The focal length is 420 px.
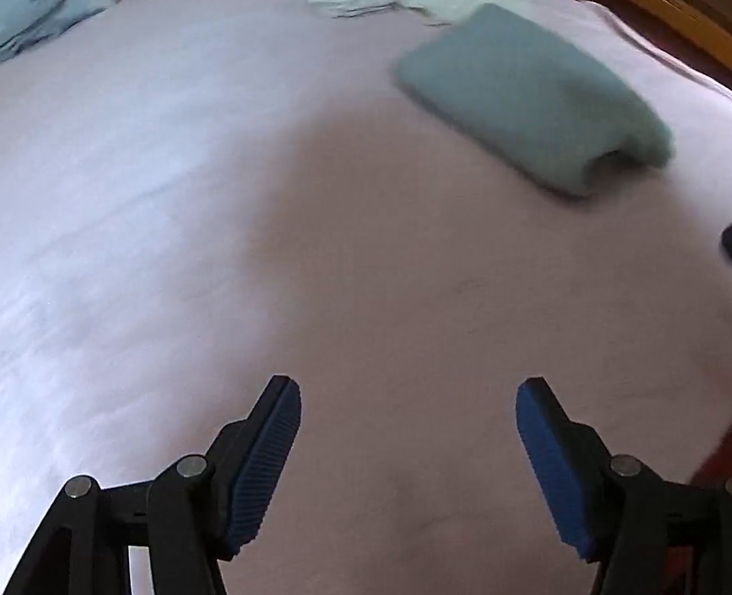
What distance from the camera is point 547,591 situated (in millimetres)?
162

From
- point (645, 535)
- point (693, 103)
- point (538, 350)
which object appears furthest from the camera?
point (693, 103)

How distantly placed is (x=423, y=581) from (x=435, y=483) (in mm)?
54

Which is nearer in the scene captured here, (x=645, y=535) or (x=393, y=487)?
(x=645, y=535)

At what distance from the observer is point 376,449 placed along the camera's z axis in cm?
20.6

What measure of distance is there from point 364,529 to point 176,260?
0.677 feet

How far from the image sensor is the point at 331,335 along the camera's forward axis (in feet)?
0.779

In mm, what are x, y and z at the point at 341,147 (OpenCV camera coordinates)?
(-20, -117, 310)

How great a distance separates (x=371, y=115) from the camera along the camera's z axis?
32.8 cm

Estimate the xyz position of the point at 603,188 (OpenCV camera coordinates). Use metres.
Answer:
(0.186, -0.085, 0.281)

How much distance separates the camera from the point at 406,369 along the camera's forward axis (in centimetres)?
22.5

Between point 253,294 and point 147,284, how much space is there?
0.266ft

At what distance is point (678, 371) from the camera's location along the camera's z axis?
8.26 inches

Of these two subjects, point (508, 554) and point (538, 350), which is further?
point (538, 350)

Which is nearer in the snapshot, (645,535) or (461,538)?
(645,535)

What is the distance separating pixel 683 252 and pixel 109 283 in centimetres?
43.0

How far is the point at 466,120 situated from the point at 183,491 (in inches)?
12.37

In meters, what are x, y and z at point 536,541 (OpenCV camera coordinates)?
(0.085, 0.129, 0.177)

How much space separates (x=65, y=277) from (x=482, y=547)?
0.335 metres

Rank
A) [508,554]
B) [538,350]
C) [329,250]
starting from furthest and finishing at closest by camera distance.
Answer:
[329,250]
[538,350]
[508,554]

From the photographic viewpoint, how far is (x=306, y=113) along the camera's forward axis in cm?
33.2

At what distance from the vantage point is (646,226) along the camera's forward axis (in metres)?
0.263

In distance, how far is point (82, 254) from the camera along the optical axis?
272mm
